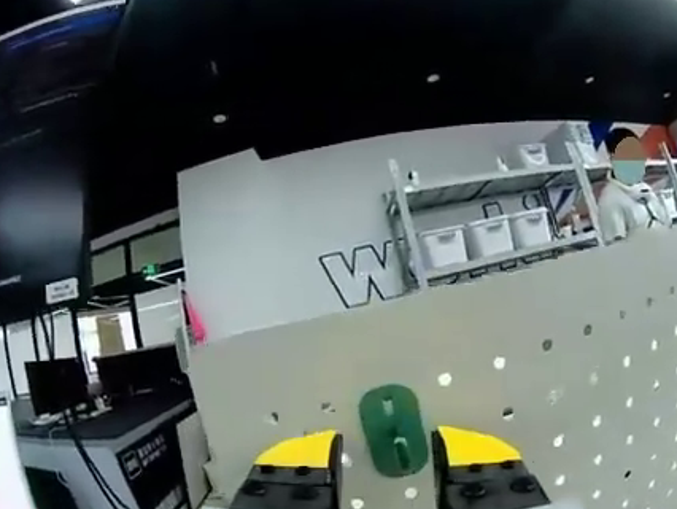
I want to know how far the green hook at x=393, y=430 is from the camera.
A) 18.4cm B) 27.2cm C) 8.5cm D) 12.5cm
D
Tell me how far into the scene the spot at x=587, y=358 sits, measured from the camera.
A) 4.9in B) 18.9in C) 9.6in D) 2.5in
A
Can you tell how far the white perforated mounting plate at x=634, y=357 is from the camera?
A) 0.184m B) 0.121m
B
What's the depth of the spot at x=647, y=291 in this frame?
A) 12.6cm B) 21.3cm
A
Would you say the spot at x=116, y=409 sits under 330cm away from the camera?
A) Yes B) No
A
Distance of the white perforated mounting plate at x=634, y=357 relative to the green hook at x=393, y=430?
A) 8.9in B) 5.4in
B
